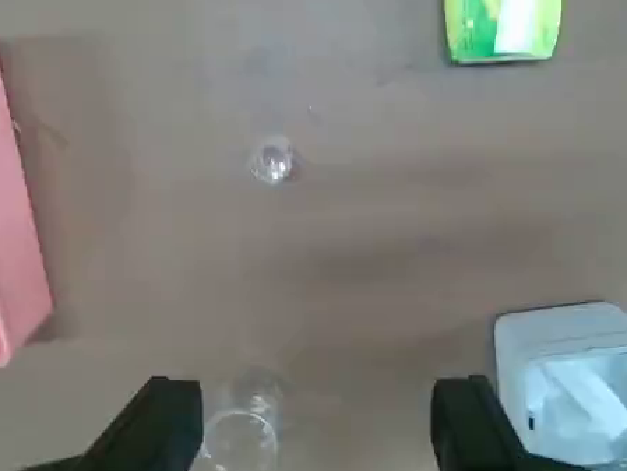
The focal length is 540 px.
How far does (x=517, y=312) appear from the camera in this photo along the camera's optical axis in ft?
1.991

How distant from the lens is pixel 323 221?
1.957ft

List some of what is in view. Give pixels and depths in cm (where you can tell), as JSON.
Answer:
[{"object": "larger clear beaker", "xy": [238, 428]}, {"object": "pale grey bin", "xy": [588, 393], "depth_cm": 59.2}]

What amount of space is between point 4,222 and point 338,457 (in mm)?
460

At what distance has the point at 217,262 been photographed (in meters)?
0.619

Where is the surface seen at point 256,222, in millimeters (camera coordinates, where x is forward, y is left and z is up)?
(603, 62, 14)

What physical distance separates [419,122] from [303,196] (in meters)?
0.147

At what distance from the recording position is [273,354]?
644mm

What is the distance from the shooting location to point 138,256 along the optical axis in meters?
0.624

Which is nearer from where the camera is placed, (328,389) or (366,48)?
(366,48)

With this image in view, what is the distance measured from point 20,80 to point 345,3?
0.349 m

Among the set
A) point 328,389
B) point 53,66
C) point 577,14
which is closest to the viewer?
point 577,14

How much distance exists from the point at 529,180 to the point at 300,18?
0.295 meters

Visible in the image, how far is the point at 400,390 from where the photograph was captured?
645 millimetres

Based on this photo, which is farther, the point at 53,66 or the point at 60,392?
the point at 60,392

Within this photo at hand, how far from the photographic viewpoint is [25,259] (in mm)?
593

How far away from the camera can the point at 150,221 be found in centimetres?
61.2

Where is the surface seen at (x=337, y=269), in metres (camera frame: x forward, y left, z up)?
(0.610, -0.027, -0.037)
